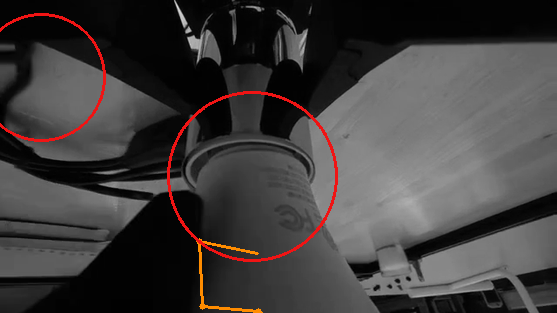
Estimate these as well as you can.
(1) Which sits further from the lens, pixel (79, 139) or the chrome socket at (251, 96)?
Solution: pixel (79, 139)
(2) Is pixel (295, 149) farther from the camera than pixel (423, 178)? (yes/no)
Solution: no
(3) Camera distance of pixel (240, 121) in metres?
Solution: 0.079
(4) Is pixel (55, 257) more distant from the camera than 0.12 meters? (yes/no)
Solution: yes
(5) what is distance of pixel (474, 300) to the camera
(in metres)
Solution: 2.680
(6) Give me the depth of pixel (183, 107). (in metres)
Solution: 0.094
